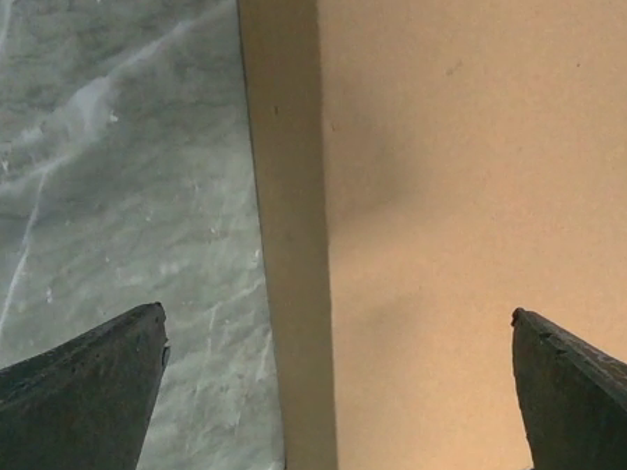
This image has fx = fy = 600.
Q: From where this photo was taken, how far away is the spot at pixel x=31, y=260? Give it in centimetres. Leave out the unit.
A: 18.5
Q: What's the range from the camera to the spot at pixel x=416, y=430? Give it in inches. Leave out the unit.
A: 9.1
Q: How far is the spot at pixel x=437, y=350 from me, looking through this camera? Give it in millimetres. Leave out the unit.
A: 223
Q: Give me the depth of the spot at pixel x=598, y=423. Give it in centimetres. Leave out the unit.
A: 9.0
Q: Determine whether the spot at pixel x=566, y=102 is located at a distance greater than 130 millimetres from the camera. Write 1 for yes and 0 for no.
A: 1
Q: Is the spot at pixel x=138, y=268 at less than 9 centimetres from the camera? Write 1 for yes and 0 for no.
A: 0
